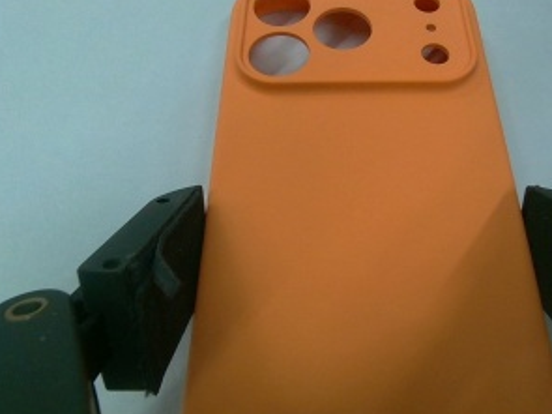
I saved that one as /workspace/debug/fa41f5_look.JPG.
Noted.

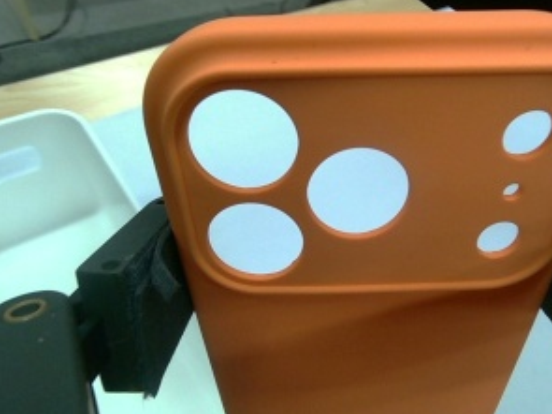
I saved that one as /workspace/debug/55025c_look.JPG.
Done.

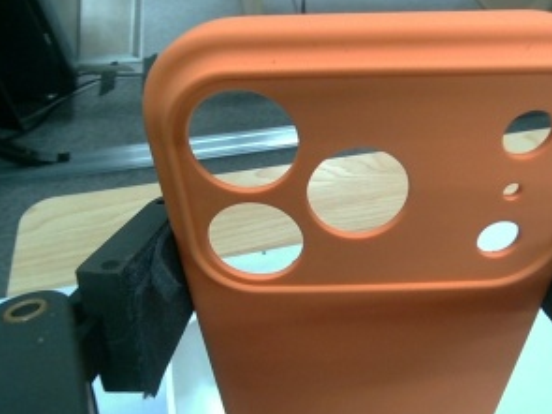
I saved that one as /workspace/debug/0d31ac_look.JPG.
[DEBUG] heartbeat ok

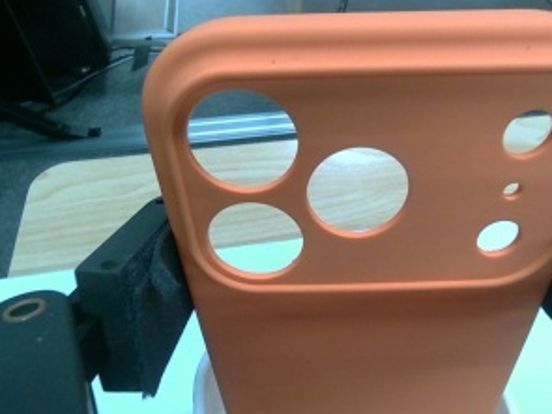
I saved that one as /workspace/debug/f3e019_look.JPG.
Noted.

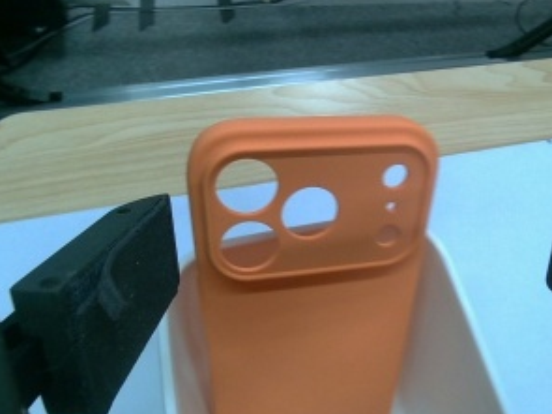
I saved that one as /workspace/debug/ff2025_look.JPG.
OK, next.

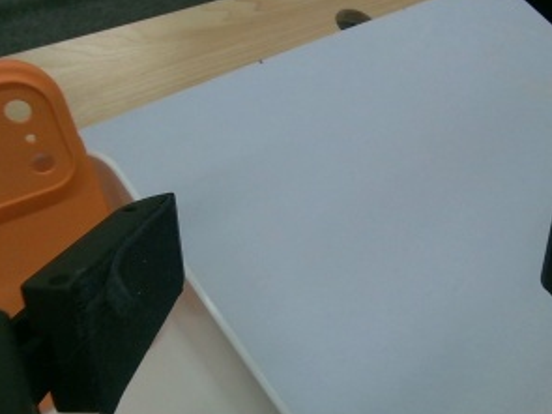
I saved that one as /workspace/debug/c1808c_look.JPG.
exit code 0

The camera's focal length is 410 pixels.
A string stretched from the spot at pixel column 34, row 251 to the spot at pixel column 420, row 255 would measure 242 millimeters.
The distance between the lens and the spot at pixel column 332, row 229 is 297 millimeters.
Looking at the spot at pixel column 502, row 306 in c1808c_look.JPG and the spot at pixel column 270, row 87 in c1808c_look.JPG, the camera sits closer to the spot at pixel column 502, row 306 in c1808c_look.JPG.
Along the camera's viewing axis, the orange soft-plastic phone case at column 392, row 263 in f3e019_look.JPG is 78 millimeters out.
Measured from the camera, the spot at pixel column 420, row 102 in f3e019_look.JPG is 61 millimeters away.
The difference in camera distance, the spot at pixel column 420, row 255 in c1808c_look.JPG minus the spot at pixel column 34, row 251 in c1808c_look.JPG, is 122 millimeters.
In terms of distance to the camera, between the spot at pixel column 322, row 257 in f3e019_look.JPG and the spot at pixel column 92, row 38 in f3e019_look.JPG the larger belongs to the spot at pixel column 92, row 38 in f3e019_look.JPG.
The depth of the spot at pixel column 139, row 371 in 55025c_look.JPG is 74 millimeters.
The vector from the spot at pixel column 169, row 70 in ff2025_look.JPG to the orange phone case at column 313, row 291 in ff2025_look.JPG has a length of 1299 millimeters.
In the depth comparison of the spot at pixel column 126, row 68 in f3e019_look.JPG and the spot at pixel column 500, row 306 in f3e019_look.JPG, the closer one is the spot at pixel column 500, row 306 in f3e019_look.JPG.
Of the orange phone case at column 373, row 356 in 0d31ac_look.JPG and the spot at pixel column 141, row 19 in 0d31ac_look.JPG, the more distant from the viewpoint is the spot at pixel column 141, row 19 in 0d31ac_look.JPG.
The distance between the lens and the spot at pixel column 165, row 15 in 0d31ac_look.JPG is 1814 millimeters.
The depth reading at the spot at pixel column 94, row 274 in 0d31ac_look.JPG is 68 millimeters.
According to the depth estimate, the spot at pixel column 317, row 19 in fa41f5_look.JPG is 107 millimeters from the camera.
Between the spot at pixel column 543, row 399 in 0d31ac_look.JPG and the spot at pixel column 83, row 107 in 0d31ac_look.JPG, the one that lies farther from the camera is the spot at pixel column 83, row 107 in 0d31ac_look.JPG.
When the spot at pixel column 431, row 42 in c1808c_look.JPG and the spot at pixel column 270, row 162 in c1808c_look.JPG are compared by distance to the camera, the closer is the spot at pixel column 270, row 162 in c1808c_look.JPG.
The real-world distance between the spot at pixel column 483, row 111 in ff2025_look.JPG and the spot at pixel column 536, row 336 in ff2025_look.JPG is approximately 193 millimeters.
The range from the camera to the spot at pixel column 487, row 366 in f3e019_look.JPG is 91 millimeters.
